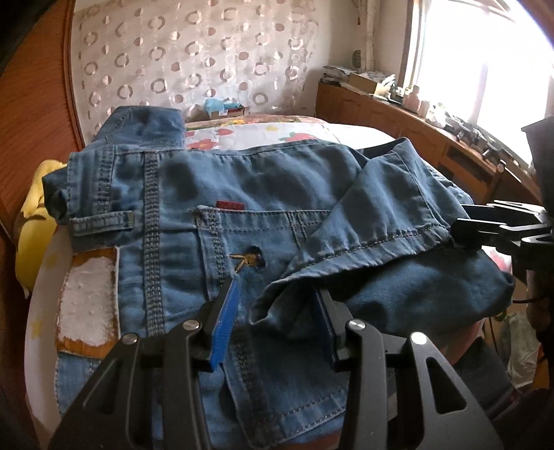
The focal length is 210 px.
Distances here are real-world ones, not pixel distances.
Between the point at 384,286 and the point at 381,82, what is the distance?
1.969m

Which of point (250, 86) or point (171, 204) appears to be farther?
point (250, 86)

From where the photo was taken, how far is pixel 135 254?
112mm

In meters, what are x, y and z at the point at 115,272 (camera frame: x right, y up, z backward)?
(-0.099, -0.026, -0.103)

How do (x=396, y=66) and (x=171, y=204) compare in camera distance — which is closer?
(x=171, y=204)

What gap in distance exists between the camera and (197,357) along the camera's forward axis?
0.199 feet

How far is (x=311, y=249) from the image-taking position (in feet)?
0.414

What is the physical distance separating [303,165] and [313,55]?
2210 mm

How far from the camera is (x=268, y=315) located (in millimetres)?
103

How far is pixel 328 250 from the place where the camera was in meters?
0.122

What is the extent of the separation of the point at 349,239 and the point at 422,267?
0.176 feet

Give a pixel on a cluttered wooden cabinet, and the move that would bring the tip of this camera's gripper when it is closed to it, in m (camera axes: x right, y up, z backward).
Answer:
[398,114], offset (0.885, 0.861, -1.046)

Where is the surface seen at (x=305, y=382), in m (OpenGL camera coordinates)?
(0.015, -0.076, -0.087)

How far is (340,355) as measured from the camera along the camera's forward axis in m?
0.063

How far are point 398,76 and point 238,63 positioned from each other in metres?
1.471

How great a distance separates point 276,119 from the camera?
1.310m

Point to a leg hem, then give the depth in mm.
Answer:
[364,242], 125 mm

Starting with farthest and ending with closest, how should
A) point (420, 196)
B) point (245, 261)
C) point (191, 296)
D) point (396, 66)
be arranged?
point (396, 66), point (420, 196), point (245, 261), point (191, 296)

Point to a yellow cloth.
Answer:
[35,215]

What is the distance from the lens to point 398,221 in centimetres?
13.5
